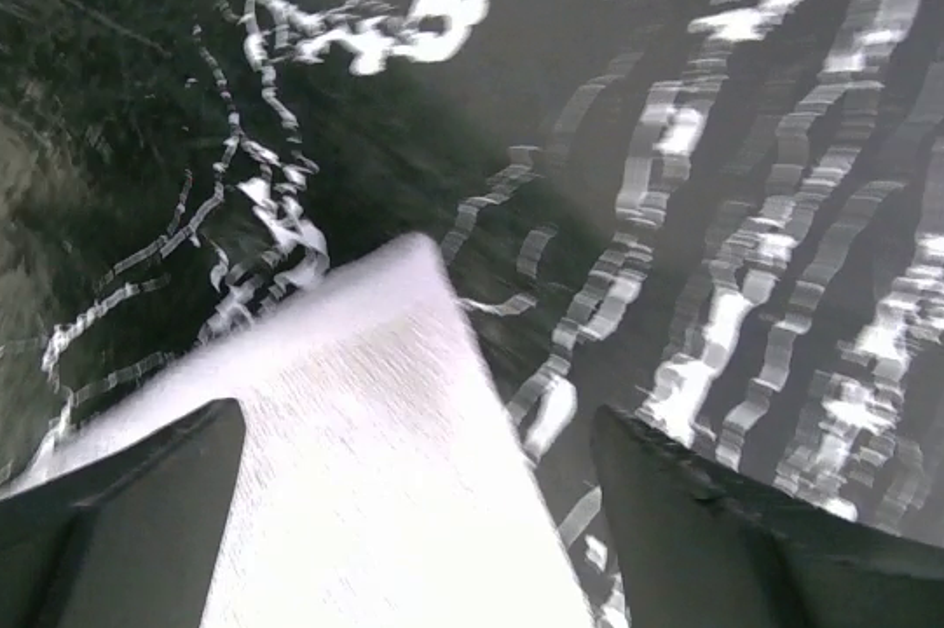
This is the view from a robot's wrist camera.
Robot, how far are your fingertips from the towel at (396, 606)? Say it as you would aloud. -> Ten centimetres
